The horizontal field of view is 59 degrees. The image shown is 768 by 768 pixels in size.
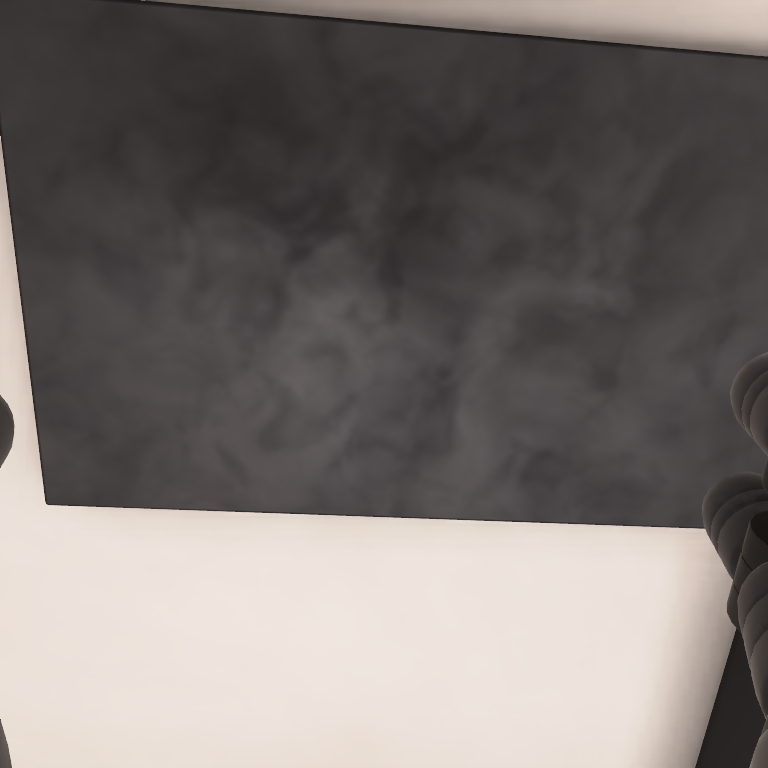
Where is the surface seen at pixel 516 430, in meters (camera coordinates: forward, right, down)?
(0.322, 0.063, 0.022)

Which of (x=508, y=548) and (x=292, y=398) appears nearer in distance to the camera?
(x=292, y=398)

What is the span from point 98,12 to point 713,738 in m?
0.510

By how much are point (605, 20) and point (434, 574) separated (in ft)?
0.937

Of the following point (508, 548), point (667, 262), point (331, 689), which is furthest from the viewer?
point (331, 689)

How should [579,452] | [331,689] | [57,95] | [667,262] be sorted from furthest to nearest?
[331,689]
[579,452]
[667,262]
[57,95]

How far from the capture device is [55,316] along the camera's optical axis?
11.46 inches

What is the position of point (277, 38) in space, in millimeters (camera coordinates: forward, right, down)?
(257, -41, -132)

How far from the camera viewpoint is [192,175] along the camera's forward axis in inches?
10.75

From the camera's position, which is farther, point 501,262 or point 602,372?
point 602,372

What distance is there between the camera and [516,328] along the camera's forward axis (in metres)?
0.304

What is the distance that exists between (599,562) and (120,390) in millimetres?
273

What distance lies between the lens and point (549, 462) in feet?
1.080

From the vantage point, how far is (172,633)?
38.6cm

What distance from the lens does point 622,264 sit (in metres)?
0.295

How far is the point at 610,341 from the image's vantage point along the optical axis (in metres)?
0.308

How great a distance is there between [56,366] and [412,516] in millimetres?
180

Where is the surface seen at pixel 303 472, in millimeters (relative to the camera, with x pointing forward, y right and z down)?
(324, -39, 43)

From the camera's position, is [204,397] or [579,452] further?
[579,452]

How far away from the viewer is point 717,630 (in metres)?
0.405

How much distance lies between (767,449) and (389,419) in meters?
0.197

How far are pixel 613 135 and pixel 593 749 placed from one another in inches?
14.84

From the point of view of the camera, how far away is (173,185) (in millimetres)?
274
